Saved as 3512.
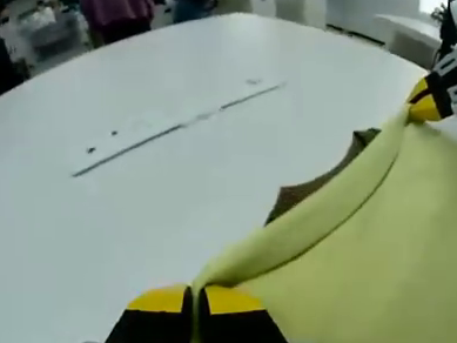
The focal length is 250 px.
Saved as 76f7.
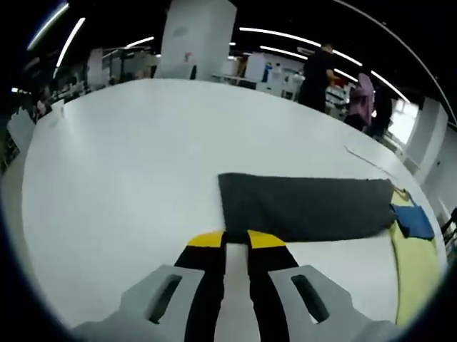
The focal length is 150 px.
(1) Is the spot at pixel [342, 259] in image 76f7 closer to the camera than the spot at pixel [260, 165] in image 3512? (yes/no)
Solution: Yes.
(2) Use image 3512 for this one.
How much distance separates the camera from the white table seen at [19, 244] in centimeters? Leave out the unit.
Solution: 15
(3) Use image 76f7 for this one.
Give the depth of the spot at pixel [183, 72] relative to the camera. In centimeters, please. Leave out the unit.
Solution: 110
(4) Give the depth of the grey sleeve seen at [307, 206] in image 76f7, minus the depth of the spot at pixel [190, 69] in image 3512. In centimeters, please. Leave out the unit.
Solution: -22
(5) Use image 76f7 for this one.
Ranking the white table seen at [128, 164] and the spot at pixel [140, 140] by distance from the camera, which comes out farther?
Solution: spot at pixel [140, 140]
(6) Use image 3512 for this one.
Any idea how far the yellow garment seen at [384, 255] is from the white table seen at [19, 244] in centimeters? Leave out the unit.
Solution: 28
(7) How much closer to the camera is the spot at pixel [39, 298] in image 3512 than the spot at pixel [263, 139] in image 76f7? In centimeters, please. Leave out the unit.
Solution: 18
